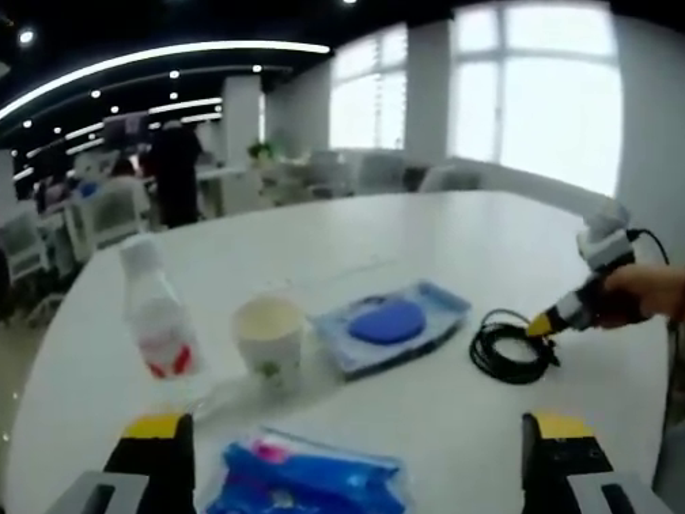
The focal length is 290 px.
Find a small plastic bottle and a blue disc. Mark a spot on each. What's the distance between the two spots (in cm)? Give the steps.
Small plastic bottle: at (158, 318), depth ≈ 17.8 cm
Blue disc: at (396, 321), depth ≈ 36.7 cm
Offset across the image ≈ 19.9 cm
Depth offset = 36.7 - 17.8 = 18.9 cm
Total distance = √(offset across the image² + depth offset²) = √(19.9² + 18.9²) = 27.4 cm
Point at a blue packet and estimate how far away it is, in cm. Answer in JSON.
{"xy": [321, 506], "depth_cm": 15.5}
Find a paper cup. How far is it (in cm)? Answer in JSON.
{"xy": [267, 325], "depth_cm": 24.4}
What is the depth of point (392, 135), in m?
3.122
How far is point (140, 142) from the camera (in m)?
2.080
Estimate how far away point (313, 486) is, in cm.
16.0
